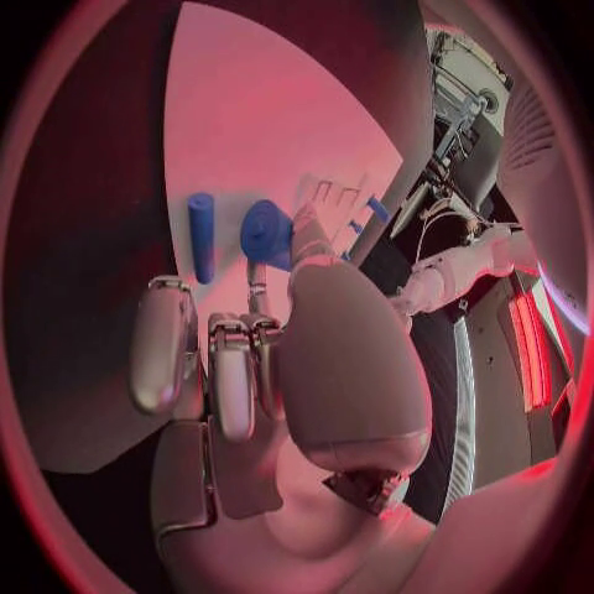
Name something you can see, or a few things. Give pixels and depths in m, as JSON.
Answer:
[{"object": "board", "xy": [272, 111], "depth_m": 0.073}, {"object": "blue cylinder", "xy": [201, 236], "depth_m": 0.079}]

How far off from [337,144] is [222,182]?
10.6 centimetres

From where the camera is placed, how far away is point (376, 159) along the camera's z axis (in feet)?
0.592

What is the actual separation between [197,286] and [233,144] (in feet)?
0.296

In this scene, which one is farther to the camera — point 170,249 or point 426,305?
point 426,305

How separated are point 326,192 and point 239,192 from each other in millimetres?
80

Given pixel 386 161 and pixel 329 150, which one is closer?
pixel 329 150

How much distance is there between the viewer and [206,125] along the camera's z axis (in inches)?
2.23

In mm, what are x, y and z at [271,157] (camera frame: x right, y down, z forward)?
(-14, -74, 95)

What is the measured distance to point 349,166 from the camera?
0.511 feet

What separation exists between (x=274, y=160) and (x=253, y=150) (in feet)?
0.061

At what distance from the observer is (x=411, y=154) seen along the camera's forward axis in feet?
0.874

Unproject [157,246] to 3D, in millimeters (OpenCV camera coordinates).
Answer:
(-82, -24, 79)

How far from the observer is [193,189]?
7.4 centimetres

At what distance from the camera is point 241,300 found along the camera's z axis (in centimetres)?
18.7

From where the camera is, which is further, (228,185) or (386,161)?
(386,161)

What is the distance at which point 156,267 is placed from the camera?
3.40 inches

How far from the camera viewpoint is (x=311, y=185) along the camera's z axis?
0.428ft
